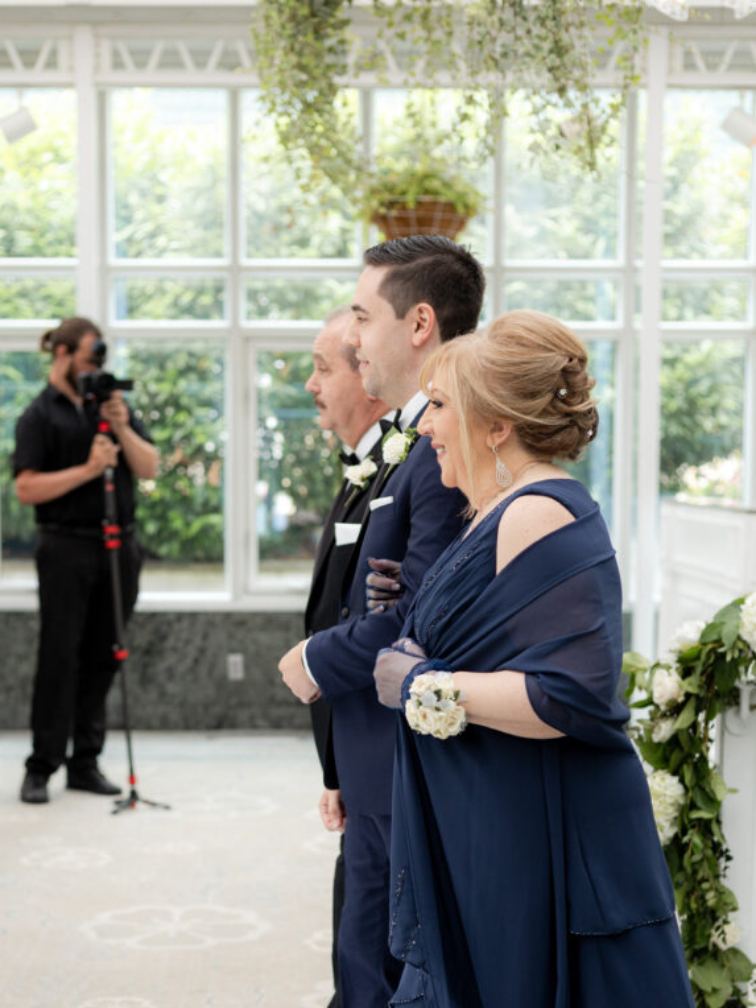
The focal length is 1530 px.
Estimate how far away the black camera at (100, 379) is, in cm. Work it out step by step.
Opposite edges: (94, 341), (131, 391)
Physical size ≈ 25.5 cm
Size in pixels = √((131 − 94)² + (391 − 341)²) = 62 px
Distance = focal length × physical size / size in pixels = 1530 × 25.5 / 62 = 629.3 cm
